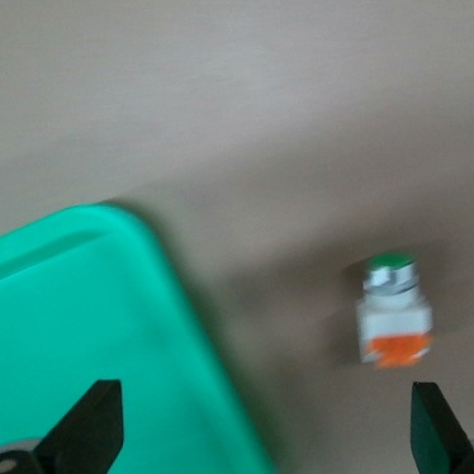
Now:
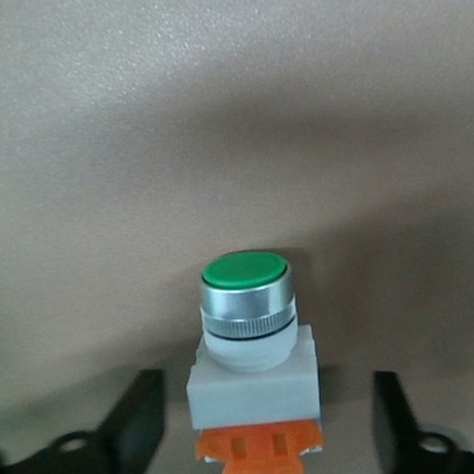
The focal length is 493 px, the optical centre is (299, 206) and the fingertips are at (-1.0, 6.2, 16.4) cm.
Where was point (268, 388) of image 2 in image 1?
[401, 318]
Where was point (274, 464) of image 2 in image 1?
[401, 358]
